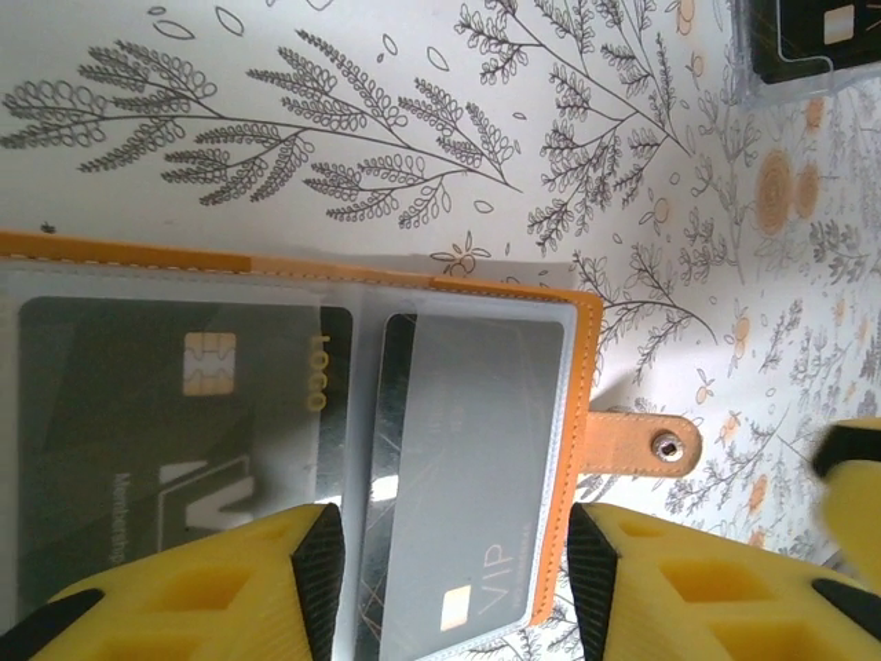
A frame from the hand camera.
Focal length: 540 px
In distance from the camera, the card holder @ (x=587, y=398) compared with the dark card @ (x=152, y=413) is farther.
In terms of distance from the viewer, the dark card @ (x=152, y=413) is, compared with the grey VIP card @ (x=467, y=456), closer.
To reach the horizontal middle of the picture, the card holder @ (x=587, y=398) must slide left.
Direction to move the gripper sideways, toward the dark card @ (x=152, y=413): left.
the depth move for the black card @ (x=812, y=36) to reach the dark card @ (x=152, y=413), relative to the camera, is closer
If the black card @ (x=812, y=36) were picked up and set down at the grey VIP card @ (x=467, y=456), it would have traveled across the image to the left.
